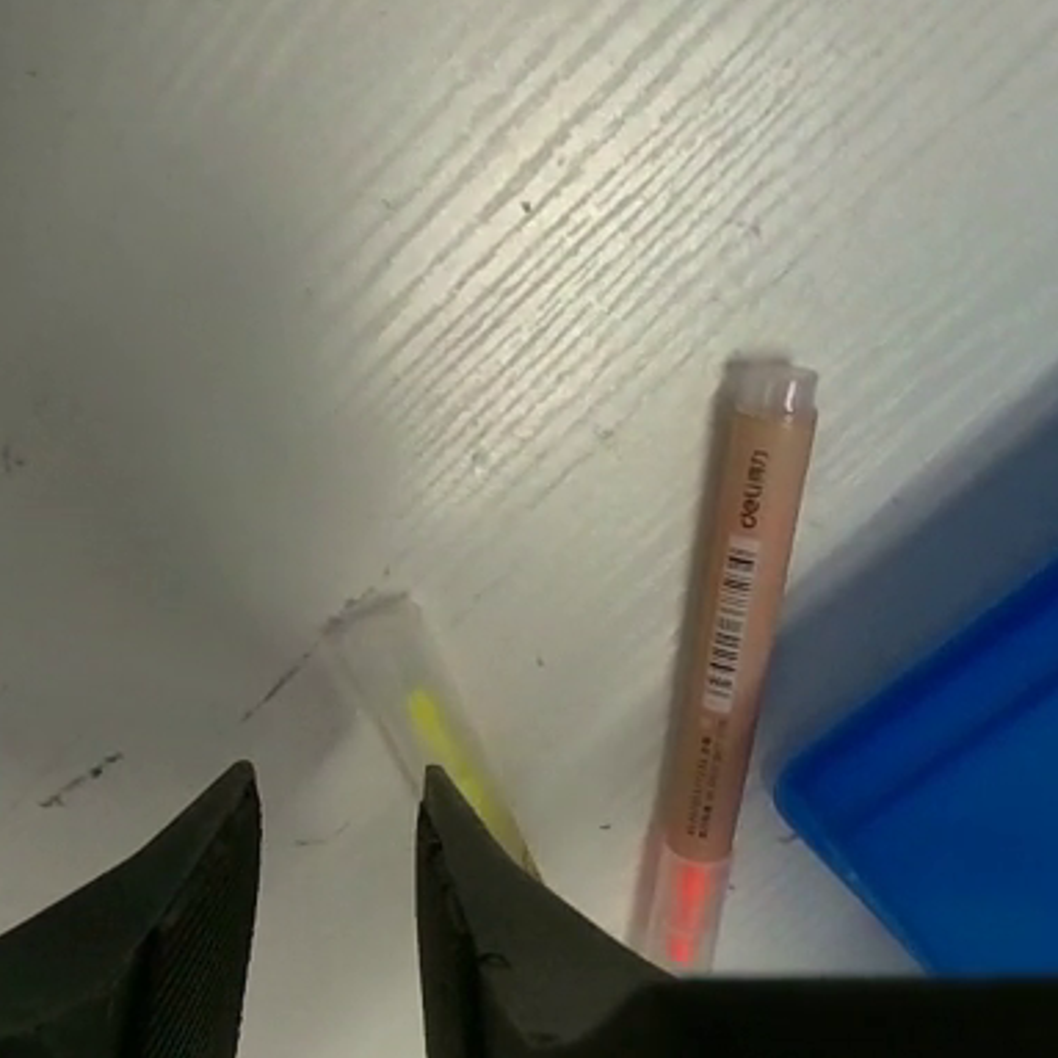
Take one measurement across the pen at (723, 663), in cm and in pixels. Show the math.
Physical span ≈ 1.2 cm
Edges: (685, 656), (764, 671)
Span in pixels = √((764 - 685)² + (671 - 656)²) = 80 px
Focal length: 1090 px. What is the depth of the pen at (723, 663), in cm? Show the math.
Distance = focal length × physical span / span in pixels = 1090 × 1.2 / 80 = 16.4 cm
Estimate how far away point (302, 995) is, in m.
0.20
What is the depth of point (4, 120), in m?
0.13
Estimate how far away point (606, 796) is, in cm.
18.6
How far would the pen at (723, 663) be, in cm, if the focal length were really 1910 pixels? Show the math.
Distance = focal length × physical span / span in pixels = 1910 × 1.2 / 80 = 28.6 cm
